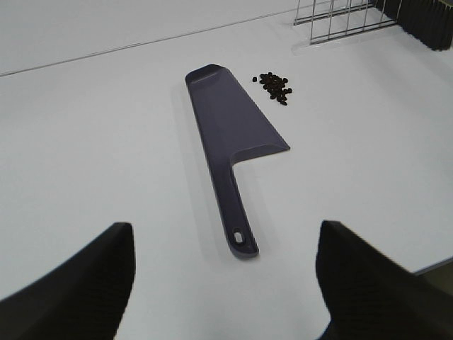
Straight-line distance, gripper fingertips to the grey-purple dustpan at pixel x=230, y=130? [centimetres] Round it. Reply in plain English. Straight-line range from the fingertips to the grey-purple dustpan at pixel x=230, y=130: 40cm.
